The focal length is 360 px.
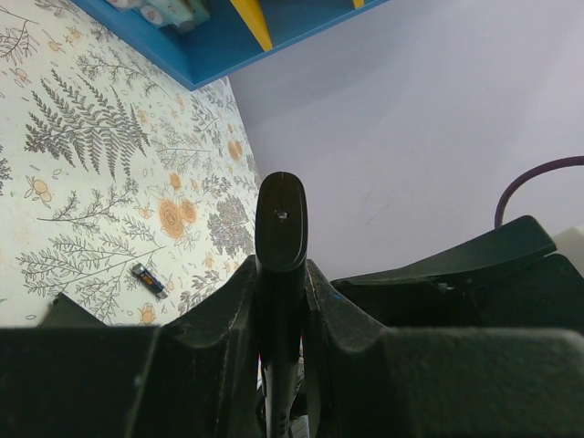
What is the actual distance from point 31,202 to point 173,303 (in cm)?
15.9

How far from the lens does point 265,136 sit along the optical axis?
79.2 cm

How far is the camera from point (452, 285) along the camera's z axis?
18.1 cm

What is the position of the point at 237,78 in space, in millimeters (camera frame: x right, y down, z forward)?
(-106, -323, 799)

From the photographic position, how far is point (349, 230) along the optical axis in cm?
76.1

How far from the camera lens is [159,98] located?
1.473 ft

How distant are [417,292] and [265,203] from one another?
0.113 meters

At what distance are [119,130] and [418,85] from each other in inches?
22.92

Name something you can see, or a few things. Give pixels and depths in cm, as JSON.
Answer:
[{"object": "remote control", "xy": [281, 214], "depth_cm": 9.8}]

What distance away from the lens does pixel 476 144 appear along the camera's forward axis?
685 millimetres

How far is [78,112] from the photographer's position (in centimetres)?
30.7

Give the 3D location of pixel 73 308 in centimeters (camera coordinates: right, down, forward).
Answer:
(-14.3, 5.8, 24.0)

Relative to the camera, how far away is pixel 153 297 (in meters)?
0.326

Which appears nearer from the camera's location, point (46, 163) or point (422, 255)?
point (46, 163)

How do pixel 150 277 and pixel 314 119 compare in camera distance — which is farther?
pixel 314 119

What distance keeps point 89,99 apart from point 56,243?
150 mm

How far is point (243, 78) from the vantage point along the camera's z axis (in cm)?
79.6
